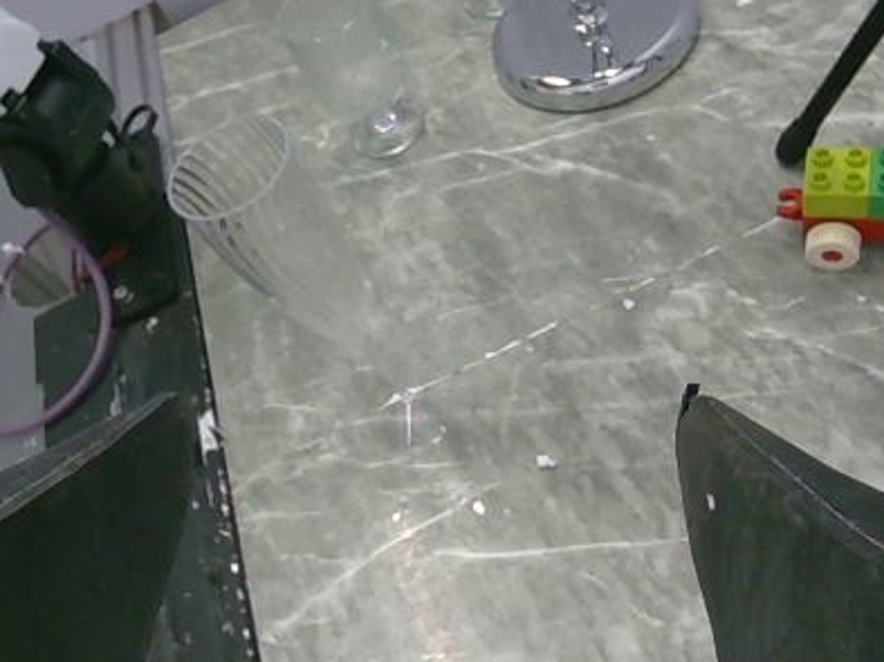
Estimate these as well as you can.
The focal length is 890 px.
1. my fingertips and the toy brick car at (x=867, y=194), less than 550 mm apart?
Yes
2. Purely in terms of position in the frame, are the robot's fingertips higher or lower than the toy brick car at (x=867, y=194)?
Lower
